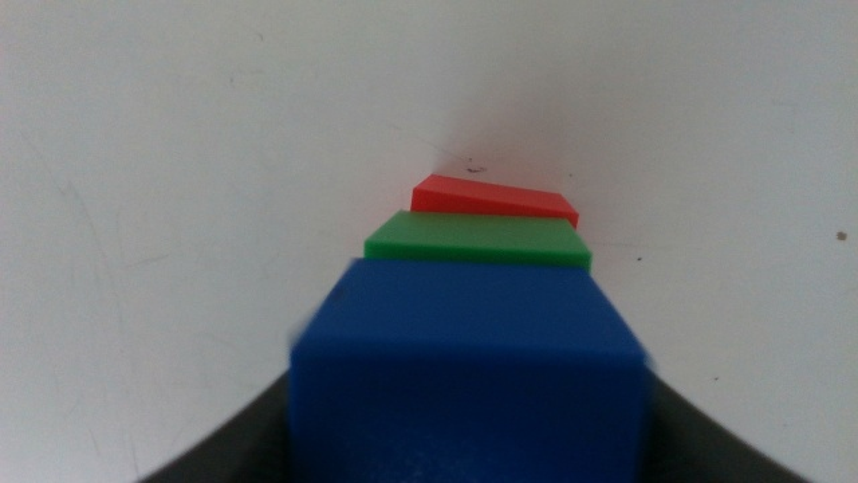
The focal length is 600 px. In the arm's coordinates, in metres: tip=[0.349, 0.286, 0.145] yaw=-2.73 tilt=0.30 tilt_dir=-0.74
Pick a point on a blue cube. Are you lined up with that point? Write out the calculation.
Blue cube: at (469, 373)
Where the gripper would land: (481, 305)
Error right in the image ≈ 0.005 m
Error up in the image ≈ 0.019 m, after correcting for the viewing angle (in raw pixels, the point is below the landing spot)
Image right, in the arm's axes = (cos(yaw), sin(yaw)) = (cos(-2.73), sin(-2.73)) = (-0.916, -0.400)
Image up, in the arm's axes = (-sin(yaw), cos(yaw)) = (0.400, -0.916)
Move = error right * image right + error up * image up = 0.005 * (-0.916, -0.400) + 0.019 * (0.400, -0.916) = (0.003, -0.019) m
New position = tip + move = (0.349, 0.286) + (0.003, -0.019) = (0.352, 0.267) m
Distance to move = sqrt(0.003^2 + (-0.019)^2) = 0.019 m
Lined up (within 0.02 m)? 0.019 < 0.02, so yes
